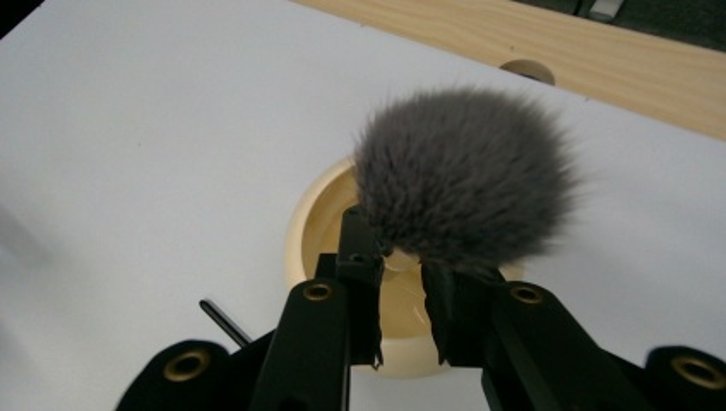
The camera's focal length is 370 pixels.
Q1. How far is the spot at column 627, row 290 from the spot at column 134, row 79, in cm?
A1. Somewhere around 45cm.

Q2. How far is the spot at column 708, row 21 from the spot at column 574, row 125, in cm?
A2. Somewhere around 111cm.

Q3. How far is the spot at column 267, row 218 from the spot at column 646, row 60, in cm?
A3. Somewhere around 32cm.

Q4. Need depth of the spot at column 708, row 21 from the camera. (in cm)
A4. Close to 96cm.

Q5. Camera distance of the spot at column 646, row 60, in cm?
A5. The depth is 29cm.

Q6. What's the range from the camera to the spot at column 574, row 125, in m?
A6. That's 0.26m.

